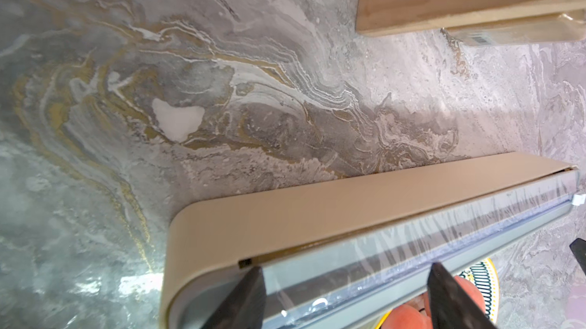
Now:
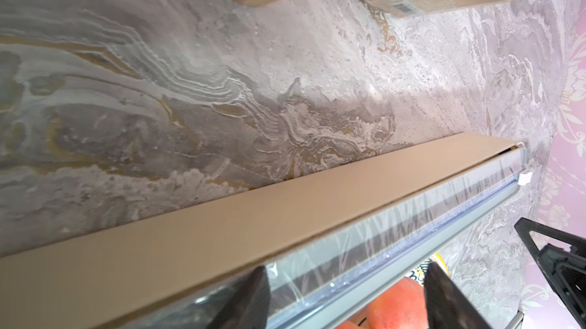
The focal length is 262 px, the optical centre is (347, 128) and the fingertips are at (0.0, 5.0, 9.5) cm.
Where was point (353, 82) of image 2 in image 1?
[429, 99]
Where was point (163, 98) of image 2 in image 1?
[304, 103]
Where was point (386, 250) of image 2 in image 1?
[453, 242]
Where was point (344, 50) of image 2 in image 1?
[425, 72]
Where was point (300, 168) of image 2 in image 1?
[383, 167]
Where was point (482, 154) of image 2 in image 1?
[539, 172]
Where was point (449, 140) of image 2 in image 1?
[504, 156]
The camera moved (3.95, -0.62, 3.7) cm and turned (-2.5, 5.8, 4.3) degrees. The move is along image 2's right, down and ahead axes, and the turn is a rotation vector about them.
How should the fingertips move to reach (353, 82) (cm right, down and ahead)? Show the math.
Same point in image 1: (429, 99)
Lens distortion: small
Without the rotation = (429, 99) rotated by (2.5, -5.8, -4.3) degrees = (398, 83)
Disparity in x = 398 - 353 = 45 px
Pixels from centre = 398 - 347 = 51 px
Depth = (focal length * move right - pixels from centre * move ahead) / disparity = (262 * 3.95 - 51 * 3.7) / 45 = (1034.9 - 188.7) / 45 = 846.2 / 45 = 18.8 cm
Right of the camera ~ 0.4 cm
Down from the camera ~ -3.1 cm
Offset = (right, down, depth) - fingertips = (0.4, -3.1, 18.8) - (0.0, 5.0, 9.5) = (0.4, -8.1, 9.3) cm
If I closed now, would that point be between the fingertips? no
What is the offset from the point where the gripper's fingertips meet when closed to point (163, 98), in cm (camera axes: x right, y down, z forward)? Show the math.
Same point in image 1: (304, 103)
Lens distortion: small
Without the rotation = (304, 103) rotated by (2.5, -5.8, -4.3) degrees = (274, 95)
Disparity in x = 274 - 163 = 111 px
Pixels from centre = 274 - 347 = -73 px
Depth = (focal length * move right - pixels from centre * move ahead) / disparity = (262 * 3.95 - (-73) * 3.7) / 111 = (1034.9 - (-270.1)) / 111 = 1305 / 111 = 11.8 cm
Right of the camera = (x - centre x) * depth / focal length = (163 - 347) * 11.8 / 262 = -8.3 cm
Down from the camera = (y - centre y) * depth / focal length = (98 - 128) * 11.8 / 262 = -1.4 cm
Offset = (right, down, depth) - fingertips = (-8.3, -1.4, 11.8) - (0.0, 5.0, 9.5) = (-8.3, -6.4, 2.3) cm
If I closed now, would that point be between the fingertips? no
